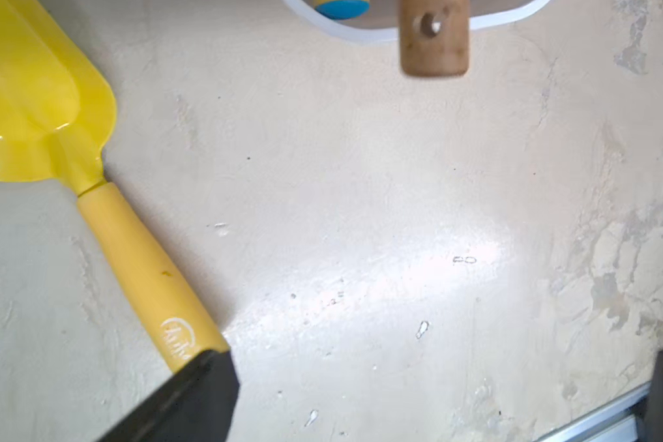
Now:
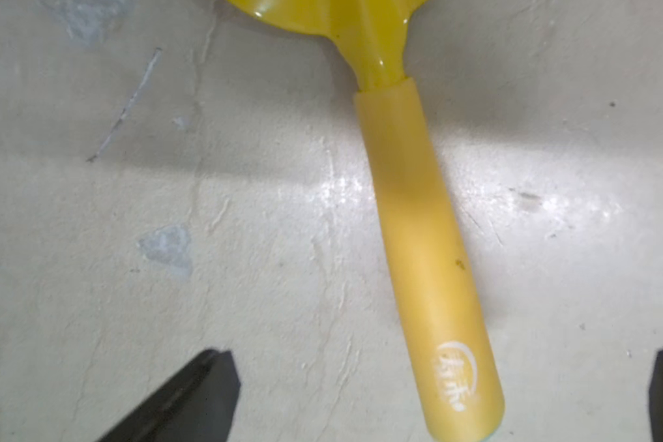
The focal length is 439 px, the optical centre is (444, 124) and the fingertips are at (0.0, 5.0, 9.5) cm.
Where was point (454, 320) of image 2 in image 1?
[170, 307]
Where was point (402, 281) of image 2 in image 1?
[133, 298]
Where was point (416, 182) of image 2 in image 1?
[124, 236]
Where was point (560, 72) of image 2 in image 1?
[210, 151]
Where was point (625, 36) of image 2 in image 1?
[239, 120]
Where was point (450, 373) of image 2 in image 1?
[174, 338]
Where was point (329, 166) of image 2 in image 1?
[79, 252]
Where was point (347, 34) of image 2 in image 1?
[63, 172]
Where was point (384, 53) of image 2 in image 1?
[87, 174]
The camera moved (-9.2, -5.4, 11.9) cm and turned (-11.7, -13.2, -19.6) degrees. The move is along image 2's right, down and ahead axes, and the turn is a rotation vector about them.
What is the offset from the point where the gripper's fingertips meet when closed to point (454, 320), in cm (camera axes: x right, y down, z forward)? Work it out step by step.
Match in image 1: (170, 307)
Lens distortion: small
Without the rotation = (170, 307) rotated by (11.7, 13.2, 19.6) degrees = (278, 126)
Shift in y = 126 − 320 = -194 px
Pixels from centre = 126 − 124 = 2 px
Depth = (focal length × move down − pixels from centre × move ahead) ÷ shift = (439 × (-5.4) − 2 × 11.9) ÷ (-194) = (-2370.6 − 23.8) ÷ (-194) = -2394.4 ÷ (-194) = 12.3 cm
Right of the camera ≈ 0.3 cm
Down from the camera ≈ 5.2 cm
Offset = (right, down, depth) − fingertips = (0.3, 5.2, 12.3) − (0.0, 5.0, 9.5) = (0.3, 0.2, 2.8) cm
Between the fingers? no
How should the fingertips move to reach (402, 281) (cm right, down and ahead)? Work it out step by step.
Match in image 1: (133, 298)
Lens distortion: small
Without the rotation = (133, 298) rotated by (11.7, 13.2, 19.6) degrees = (253, 108)
Shift in y = 108 − 281 = -173 px
Pixels from centre = 108 − 124 = -16 px
Depth = (focal length × move down − pixels from centre × move ahead) ÷ shift = (439 × (-5.4) − (-16) × 11.9) ÷ (-173) = (-2370.6 − (-190.4)) ÷ (-173) = -2180.2 ÷ (-173) = 12.6 cm
Right of the camera ≈ -1.2 cm
Down from the camera ≈ 4.2 cm
Offset = (right, down, depth) − fingertips = (-1.2, 4.2, 12.6) − (0.0, 5.0, 9.5) = (-1.2, -0.8, 3.1) cm
Between the fingers? no
